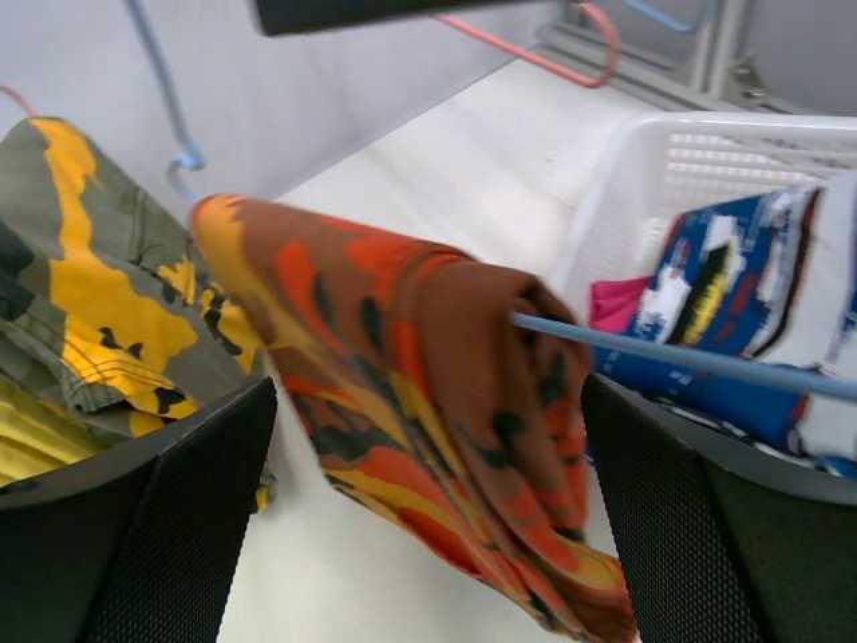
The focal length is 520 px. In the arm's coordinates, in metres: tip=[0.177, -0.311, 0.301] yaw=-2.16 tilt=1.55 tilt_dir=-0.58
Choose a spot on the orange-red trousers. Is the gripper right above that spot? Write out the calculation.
Orange-red trousers: at (429, 389)
Spot straight below the gripper: (442, 421)
Gap right in the picture ≈ -0.003 m
Gap up in the picture ≈ 0.009 m
Picture right, in the arm's axes = (cos(yaw), sin(yaw)) = (cos(-2.16), sin(-2.16)) = (-0.556, -0.831)
Picture up, in the arm's axes = (-sin(yaw), cos(yaw)) = (0.831, -0.556)
Move = gap right × picture right + gap up × picture up = -0.003 × (-0.556, -0.831) + 0.009 × (0.831, -0.556) = (0.009, -0.003) m
New position = tip + move = (0.177, -0.311) + (0.009, -0.003) = (0.186, -0.314) m
Length of the move = √(0.009² + (-0.003)²) = 0.009 m
Lined up (within 0.02 m)? 0.009 < 0.02, so yes
